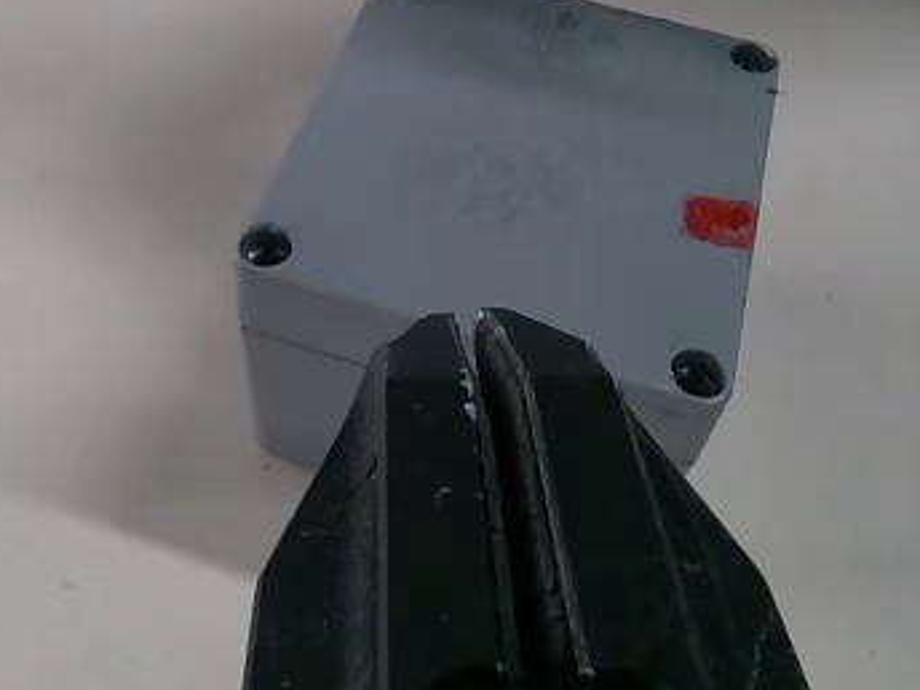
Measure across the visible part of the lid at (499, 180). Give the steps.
True span ~ 7.2 cm
Endpoints: (288, 151), (754, 217)
Span in pixels = sqrt((754 - 288)**2 + (217 - 151)**2) = 471 px
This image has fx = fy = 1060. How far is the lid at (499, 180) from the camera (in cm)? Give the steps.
Depth = focal length * true span / span in pixels = 1060 * 7.2 / 471 = 16.2 cm
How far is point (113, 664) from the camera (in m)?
0.172
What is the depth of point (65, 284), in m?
0.216
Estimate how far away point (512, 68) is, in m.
0.175
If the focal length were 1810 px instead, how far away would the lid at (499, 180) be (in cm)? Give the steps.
Depth = focal length * true span / span in pixels = 1810 * 7.2 / 471 = 27.7 cm
